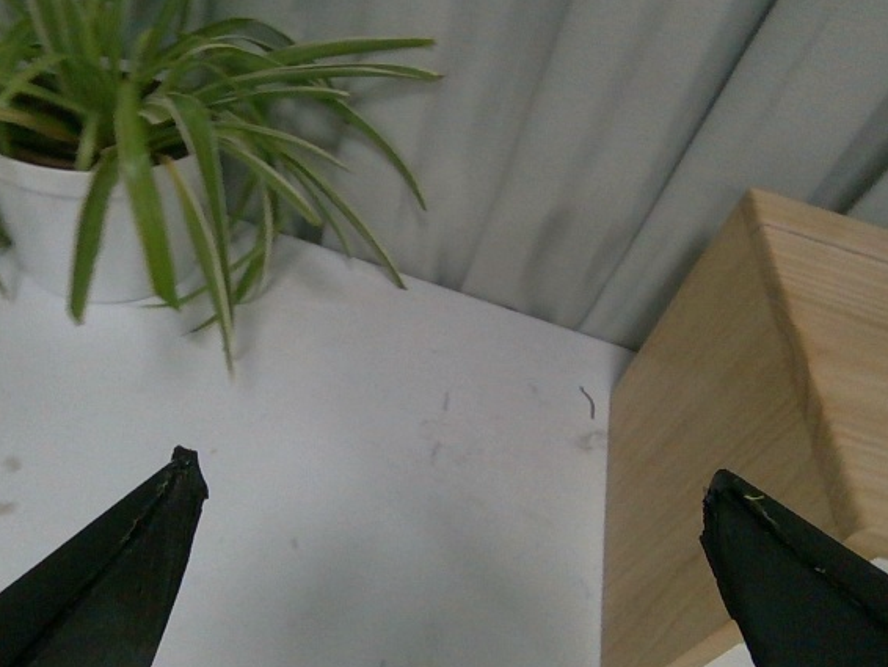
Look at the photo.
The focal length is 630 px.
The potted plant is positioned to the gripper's left.
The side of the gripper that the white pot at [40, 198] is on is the left.
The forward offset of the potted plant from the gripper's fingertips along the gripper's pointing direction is 372 mm.
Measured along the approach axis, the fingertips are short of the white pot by 318 mm.
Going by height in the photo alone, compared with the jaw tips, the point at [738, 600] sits lower.
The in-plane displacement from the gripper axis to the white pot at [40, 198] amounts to 236 mm to the left and 58 mm down.
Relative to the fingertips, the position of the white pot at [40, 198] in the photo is higher.
